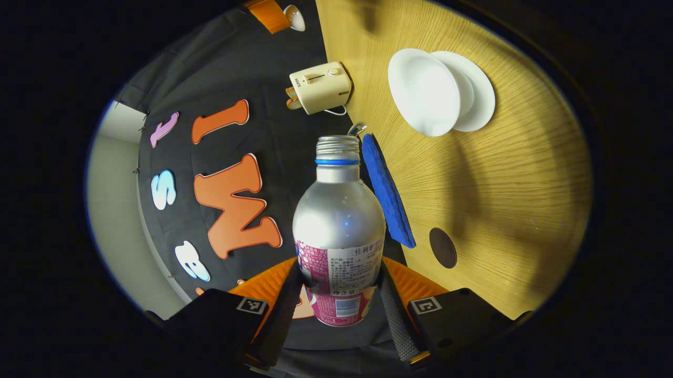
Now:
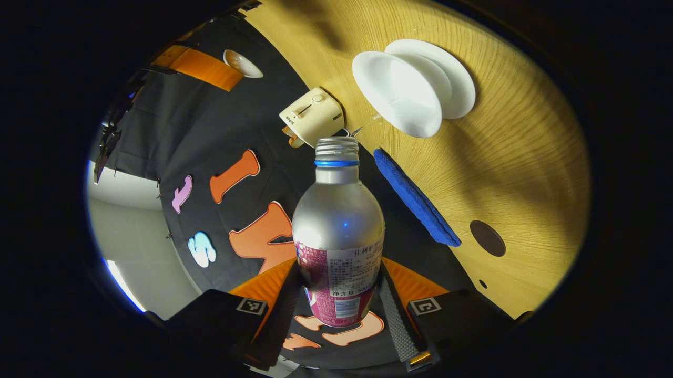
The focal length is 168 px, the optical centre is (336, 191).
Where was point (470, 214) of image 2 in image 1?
[434, 221]
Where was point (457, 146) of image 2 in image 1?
[448, 155]
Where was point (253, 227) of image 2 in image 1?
[222, 174]
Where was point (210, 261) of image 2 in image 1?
[168, 203]
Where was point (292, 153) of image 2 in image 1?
[285, 112]
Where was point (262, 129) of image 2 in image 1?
[265, 84]
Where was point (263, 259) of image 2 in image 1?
[221, 210]
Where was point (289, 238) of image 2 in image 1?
[252, 196]
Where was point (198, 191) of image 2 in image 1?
[180, 128]
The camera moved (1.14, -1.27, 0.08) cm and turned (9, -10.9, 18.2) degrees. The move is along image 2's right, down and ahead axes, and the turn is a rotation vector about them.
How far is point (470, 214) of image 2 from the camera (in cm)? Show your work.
Match in image 1: (434, 221)
Lens distortion: too large to triangulate
Depth: about 21.4 cm
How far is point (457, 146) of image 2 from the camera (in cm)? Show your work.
Match in image 1: (448, 155)
Lens distortion: too large to triangulate
Depth: about 15.5 cm
